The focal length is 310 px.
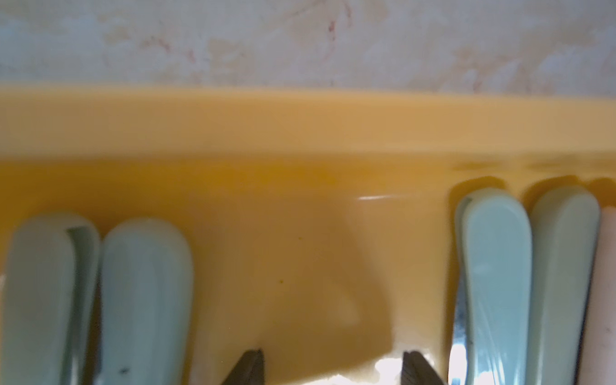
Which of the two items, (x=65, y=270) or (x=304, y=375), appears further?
(x=304, y=375)

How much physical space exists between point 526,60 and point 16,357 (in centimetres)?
15.6

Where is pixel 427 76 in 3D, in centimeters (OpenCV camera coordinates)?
(3.6, -3.3, 8.9)

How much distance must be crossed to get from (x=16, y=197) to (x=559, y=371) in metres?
0.160

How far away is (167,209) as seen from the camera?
0.274ft

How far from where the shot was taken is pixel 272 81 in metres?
0.084

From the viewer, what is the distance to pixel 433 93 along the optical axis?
9.0cm

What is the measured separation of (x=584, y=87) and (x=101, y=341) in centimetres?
15.8

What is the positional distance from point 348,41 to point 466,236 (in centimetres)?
6.2

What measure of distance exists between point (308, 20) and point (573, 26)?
0.279 ft

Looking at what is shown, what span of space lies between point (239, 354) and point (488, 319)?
0.072 metres

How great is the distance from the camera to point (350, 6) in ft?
0.272

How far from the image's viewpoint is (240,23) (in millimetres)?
80

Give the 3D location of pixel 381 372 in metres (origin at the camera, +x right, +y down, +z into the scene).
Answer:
(0.023, 0.053, 0.098)

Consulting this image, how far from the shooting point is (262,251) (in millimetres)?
88

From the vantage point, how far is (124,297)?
0.256ft

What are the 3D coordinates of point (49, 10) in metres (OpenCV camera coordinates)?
(-0.063, -0.042, 0.075)

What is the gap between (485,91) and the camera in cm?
9.2

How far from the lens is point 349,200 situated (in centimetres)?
8.9
